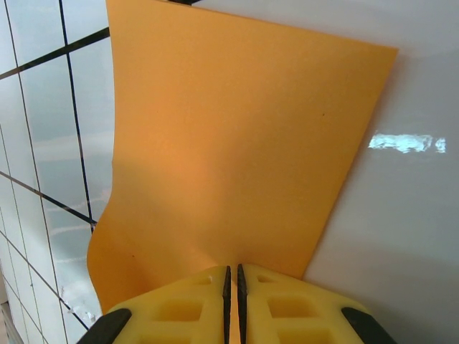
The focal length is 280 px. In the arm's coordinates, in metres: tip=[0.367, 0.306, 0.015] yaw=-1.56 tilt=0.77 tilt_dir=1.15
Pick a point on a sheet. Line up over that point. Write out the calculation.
Sheet: pixel (237, 143)
Spot straight below the gripper: (240, 276)
Error right in the image ≈ 0.001 m
Error up in the image ≈ 0.044 m
Image right, in the arm's axes = (cos(yaw), sin(yaw)) = (cos(-1.56), sin(-1.56)) = (0.011, -1.000)
Image up, in the arm's axes = (-sin(yaw), cos(yaw)) = (1.000, 0.011)
Move = error right * image right + error up * image up = 0.001 * (0.011, -1.000) + 0.044 * (1.000, 0.011) = (0.044, -0.001) m
Target = tip + move = (0.367, 0.306) + (0.044, -0.001) = (0.411, 0.305) m
Length of the move = sqrt(0.044^2 + (-0.001)^2) = 0.044 m
Lined up before the move (within 0.02 m)? 0.044 >= 0.02, so no
